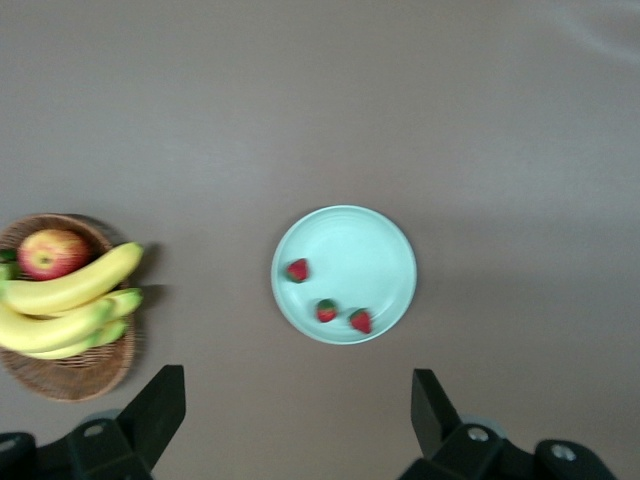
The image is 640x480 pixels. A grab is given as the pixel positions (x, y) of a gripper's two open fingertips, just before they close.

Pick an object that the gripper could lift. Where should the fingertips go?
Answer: [[352, 300], [352, 346]]

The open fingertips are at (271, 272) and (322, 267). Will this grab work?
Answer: No

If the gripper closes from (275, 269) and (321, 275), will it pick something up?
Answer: No

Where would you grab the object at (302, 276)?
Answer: [[286, 259], [311, 281]]

